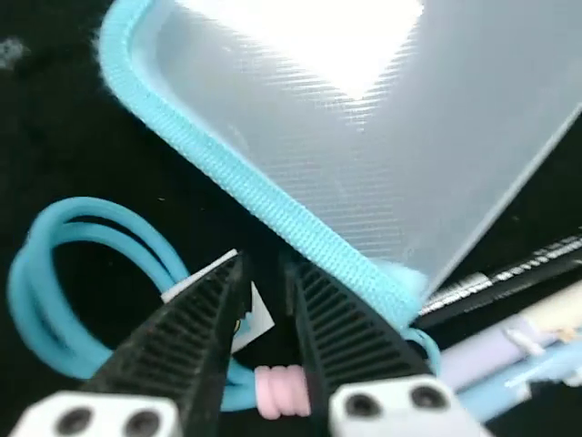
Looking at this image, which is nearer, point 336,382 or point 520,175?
point 336,382

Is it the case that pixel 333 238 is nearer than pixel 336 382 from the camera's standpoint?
No

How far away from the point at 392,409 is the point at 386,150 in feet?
0.30

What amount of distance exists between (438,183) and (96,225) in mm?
118

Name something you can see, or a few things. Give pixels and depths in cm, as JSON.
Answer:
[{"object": "white tag", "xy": [256, 321], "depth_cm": 14.6}, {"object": "pink bead", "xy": [279, 392], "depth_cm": 13.8}]

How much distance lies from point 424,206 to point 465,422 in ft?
0.28

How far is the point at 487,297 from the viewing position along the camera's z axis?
14.4cm

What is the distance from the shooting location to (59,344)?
0.13m

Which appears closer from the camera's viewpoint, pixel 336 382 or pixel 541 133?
pixel 336 382

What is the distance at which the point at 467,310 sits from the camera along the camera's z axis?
0.474 ft

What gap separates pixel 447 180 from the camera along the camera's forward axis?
144 mm

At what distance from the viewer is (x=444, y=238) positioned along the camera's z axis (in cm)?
14.3

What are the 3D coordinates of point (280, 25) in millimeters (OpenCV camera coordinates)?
(-2, -67, 147)

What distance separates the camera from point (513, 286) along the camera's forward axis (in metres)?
0.14

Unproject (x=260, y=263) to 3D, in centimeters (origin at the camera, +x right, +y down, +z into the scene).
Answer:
(-0.9, 1.8, 14.6)

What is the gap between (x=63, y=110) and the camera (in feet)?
0.49

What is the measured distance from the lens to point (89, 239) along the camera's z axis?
0.460 feet

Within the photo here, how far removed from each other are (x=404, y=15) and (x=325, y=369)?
124 millimetres
